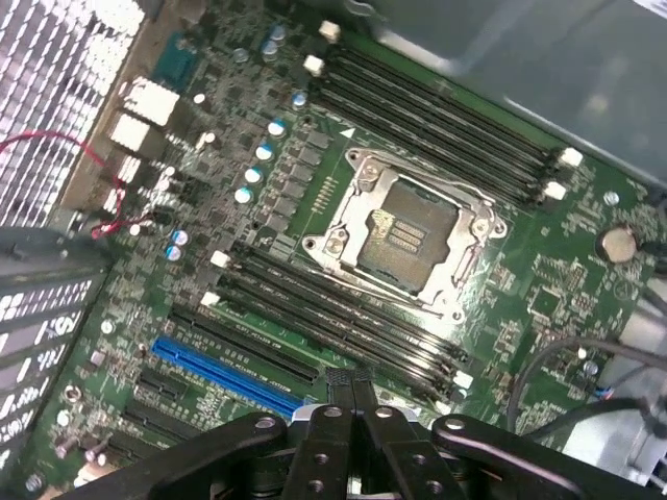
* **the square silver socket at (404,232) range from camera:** 9.2 in.
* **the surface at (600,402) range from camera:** 9.1 in.
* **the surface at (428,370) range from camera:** 9.3 in.
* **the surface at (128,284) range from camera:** 9.2 in.
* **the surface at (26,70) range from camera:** 9.0 in.
